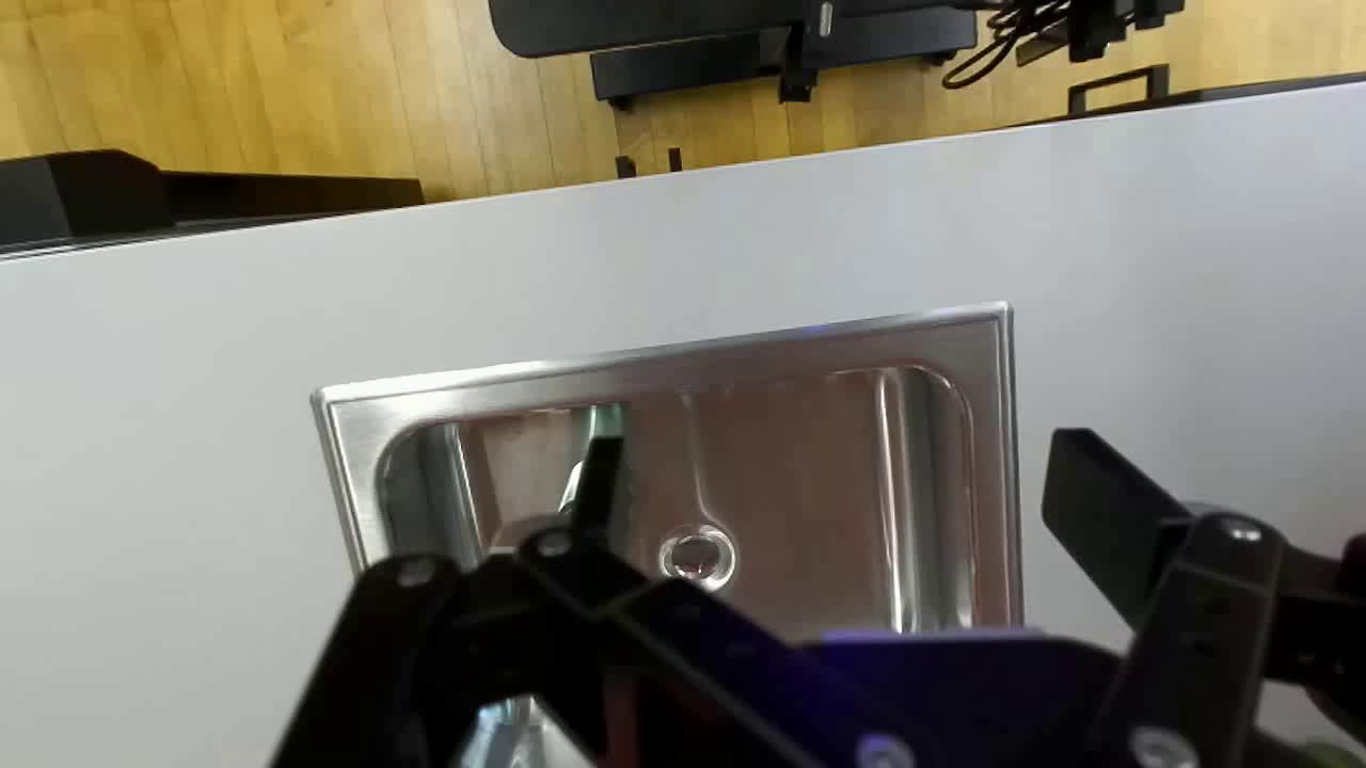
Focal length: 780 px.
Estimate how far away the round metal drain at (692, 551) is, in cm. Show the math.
True span ≈ 6.6 cm
Opposite edges: (664, 541), (735, 567)
Span in the image = sqrt((735 - 664)^2 + (567 - 541)^2) = 76 px
Depth = focal length * true span / span in the image = 780 * 6.6 / 76 = 67.7 cm
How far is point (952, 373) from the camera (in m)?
0.532
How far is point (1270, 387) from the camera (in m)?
0.543
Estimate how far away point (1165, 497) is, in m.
0.128
